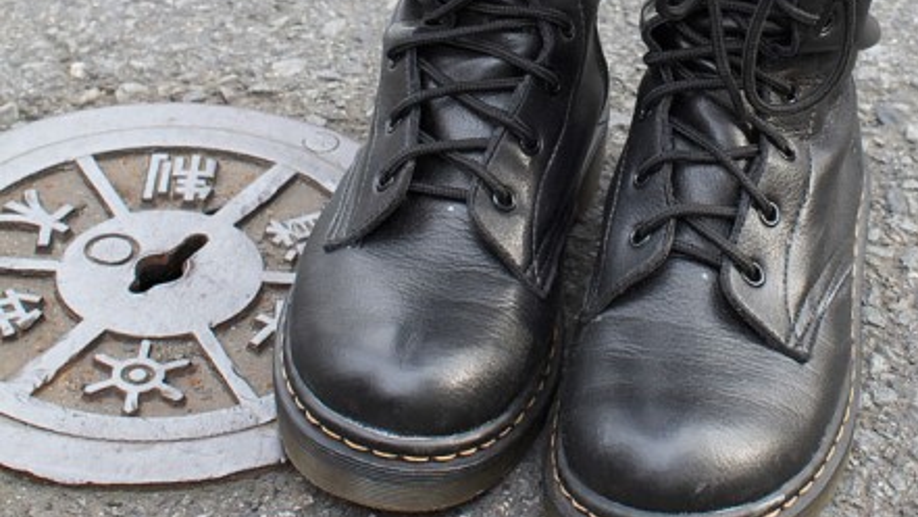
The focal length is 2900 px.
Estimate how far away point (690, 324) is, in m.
1.029
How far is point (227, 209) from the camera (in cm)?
114.6
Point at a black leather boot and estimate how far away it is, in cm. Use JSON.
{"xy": [754, 126], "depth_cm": 106.3}
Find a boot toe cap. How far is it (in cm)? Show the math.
Pixel: (681, 413)
Endpoints: (563, 401), (821, 430)
Size in the image = √((821 - 563)² + (430 - 401)²) = 260 px
True size ≈ 9.0 cm
Distance from the camera = focal length × true size / size in the image = 2900 × 9.0 / 260 = 100.4 cm
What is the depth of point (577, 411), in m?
1.014
